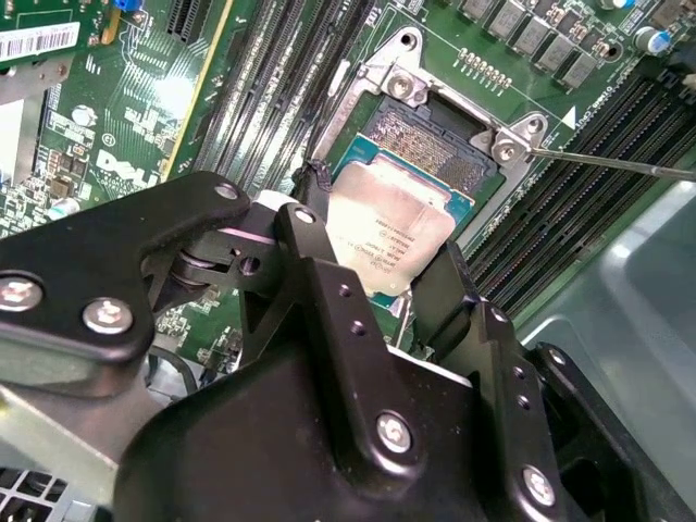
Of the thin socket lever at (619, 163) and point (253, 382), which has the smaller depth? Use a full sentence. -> Between point (253, 382) and the thin socket lever at (619, 163), the nearer to the camera turns out to be point (253, 382).
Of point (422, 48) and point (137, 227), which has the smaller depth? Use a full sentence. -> Between point (137, 227) and point (422, 48), the nearer to the camera turns out to be point (137, 227).
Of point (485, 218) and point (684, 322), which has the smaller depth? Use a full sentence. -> Between point (684, 322) and point (485, 218), the nearer to the camera turns out to be point (684, 322).
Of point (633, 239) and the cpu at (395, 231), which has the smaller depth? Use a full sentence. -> Between the cpu at (395, 231) and point (633, 239), the nearer to the camera turns out to be the cpu at (395, 231).
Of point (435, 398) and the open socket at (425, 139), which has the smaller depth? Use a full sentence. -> Between the open socket at (425, 139) and point (435, 398), the nearer to the camera turns out to be point (435, 398).
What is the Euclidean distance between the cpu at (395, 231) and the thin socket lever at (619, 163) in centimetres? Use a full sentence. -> The distance from the cpu at (395, 231) to the thin socket lever at (619, 163) is 6.8cm.
